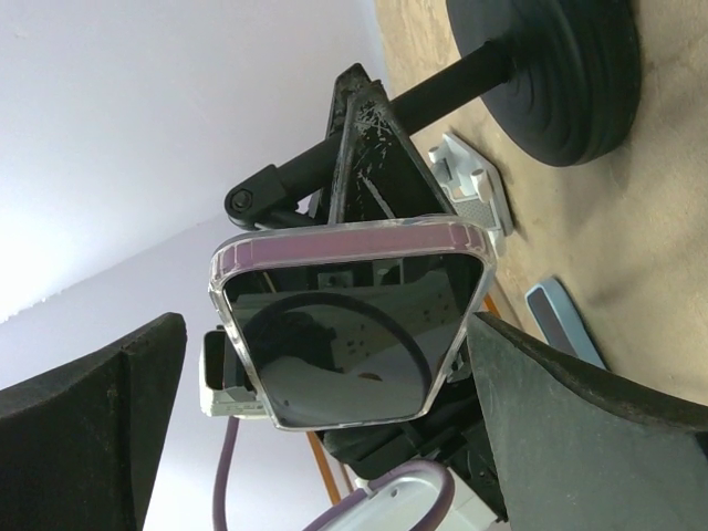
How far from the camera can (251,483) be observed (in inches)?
29.55

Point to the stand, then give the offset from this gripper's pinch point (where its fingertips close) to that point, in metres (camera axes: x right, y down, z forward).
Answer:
[562,77], offset (0.084, -0.086, 0.029)

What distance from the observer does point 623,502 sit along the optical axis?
2.88 inches

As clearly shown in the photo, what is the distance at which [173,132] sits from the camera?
612mm

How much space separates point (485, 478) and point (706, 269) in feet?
0.59

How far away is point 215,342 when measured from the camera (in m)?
0.26

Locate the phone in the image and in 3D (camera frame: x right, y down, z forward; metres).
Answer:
(352, 332), at (-0.001, 0.020, 0.145)

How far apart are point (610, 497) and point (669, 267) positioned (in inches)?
6.17

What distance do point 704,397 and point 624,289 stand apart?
0.194 feet

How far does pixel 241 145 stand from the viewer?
700 mm

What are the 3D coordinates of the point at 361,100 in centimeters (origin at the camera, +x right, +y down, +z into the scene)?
(0.2, -6.3, 18.4)

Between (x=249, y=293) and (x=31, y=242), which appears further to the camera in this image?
(x=31, y=242)

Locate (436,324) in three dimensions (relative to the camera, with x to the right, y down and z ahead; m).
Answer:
(0.025, 0.018, 0.148)

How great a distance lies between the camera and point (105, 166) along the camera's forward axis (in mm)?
614

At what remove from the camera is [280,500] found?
74.2 cm

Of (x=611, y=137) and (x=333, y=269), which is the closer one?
(x=333, y=269)

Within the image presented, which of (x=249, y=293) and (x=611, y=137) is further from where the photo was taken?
(x=611, y=137)

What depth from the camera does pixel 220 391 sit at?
24.3 cm

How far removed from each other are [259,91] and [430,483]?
511 millimetres
